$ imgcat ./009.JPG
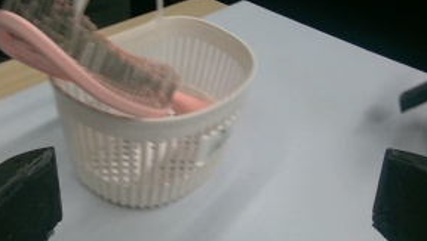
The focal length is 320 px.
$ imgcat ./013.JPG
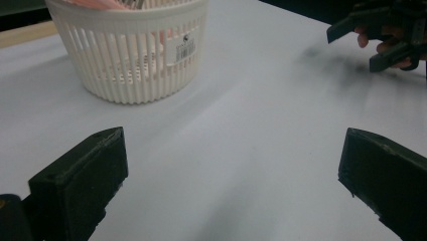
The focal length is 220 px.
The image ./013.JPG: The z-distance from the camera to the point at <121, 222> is 157 millimeters.
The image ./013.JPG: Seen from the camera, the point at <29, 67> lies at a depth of 265 millimeters.
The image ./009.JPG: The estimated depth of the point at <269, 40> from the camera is 546 millimeters.
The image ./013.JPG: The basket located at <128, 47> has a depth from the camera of 186 millimeters.
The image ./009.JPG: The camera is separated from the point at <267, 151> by 339 millimeters.
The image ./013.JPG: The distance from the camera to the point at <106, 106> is 237 millimeters.
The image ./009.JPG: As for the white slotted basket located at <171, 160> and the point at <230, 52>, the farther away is the point at <230, 52>.
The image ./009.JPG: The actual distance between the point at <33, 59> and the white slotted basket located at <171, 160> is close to 105 millimeters.
